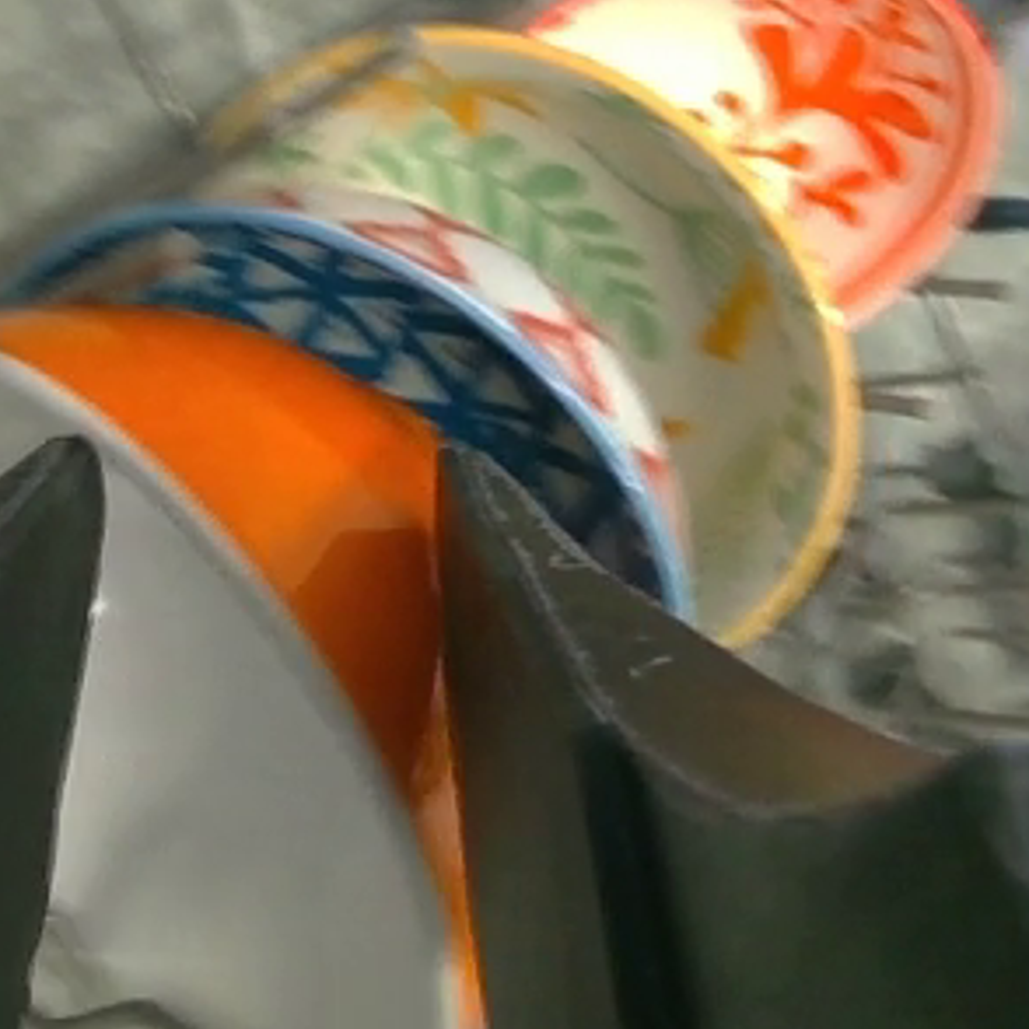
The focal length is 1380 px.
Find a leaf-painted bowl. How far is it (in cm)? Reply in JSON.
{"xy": [509, 131], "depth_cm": 23.1}
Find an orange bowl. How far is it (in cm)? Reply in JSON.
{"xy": [313, 470], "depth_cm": 15.3}
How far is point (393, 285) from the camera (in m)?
0.18
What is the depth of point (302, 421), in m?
0.16
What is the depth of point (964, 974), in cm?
4.0
